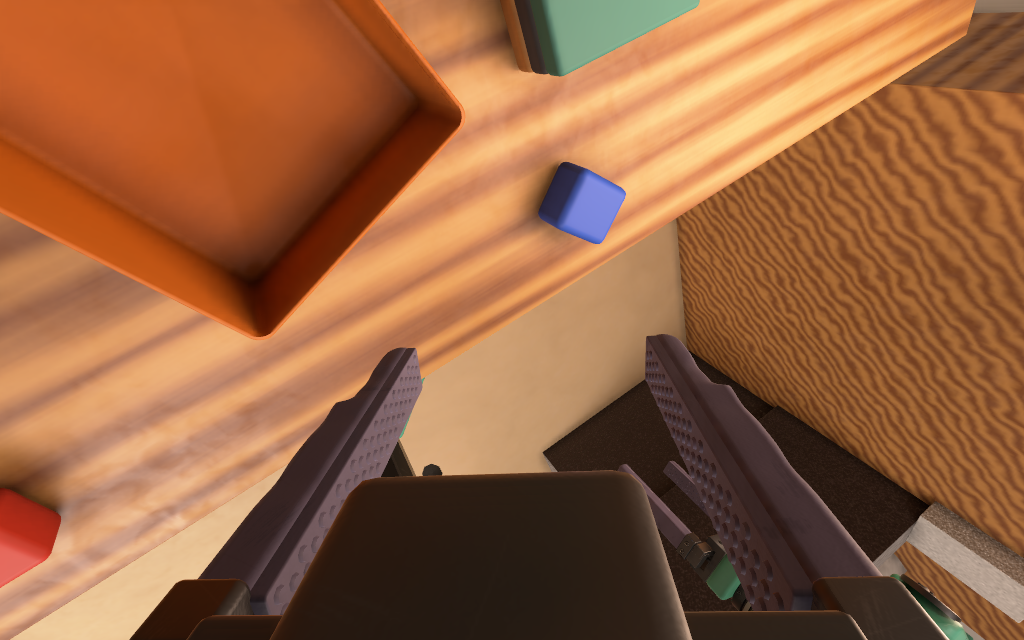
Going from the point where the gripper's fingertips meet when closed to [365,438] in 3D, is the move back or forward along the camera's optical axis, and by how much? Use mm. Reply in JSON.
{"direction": "back", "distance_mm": 50}

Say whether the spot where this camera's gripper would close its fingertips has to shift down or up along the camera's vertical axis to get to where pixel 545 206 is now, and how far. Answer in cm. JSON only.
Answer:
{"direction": "up", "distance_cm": 12.5}

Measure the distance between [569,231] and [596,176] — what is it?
0.180 feet

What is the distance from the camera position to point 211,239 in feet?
1.104

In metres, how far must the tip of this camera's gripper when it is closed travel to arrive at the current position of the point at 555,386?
1.629

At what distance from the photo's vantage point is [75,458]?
36.4cm

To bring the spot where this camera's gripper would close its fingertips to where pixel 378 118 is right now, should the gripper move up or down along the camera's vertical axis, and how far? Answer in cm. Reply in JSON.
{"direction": "up", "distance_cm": 16.8}

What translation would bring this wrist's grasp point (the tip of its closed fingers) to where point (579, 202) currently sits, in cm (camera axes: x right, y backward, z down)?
(5.5, -26.0, -12.4)

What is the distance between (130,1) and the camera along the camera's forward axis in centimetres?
26.2

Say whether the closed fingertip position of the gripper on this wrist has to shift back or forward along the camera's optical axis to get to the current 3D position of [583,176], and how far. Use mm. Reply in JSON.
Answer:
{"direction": "forward", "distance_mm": 252}

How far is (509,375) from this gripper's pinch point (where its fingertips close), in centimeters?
146.5

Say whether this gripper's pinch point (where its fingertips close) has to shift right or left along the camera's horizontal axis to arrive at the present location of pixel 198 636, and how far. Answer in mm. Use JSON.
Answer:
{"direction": "left", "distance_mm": 46}

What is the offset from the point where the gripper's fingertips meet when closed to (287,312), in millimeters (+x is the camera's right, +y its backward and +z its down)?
(-152, -133, -20)

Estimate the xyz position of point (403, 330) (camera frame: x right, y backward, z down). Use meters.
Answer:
(-0.106, -0.454, 0.010)

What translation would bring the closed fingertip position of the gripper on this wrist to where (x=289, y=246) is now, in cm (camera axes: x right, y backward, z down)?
(-18.0, -19.4, -7.3)

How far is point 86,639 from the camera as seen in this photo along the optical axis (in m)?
1.301

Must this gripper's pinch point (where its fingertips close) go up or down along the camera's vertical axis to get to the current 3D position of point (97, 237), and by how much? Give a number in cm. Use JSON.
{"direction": "up", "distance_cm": 6.0}

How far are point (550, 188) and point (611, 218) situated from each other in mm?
67

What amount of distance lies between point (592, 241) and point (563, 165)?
7.8 centimetres

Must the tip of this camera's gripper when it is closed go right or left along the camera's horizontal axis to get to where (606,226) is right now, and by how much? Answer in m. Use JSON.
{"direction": "right", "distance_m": 0.086}
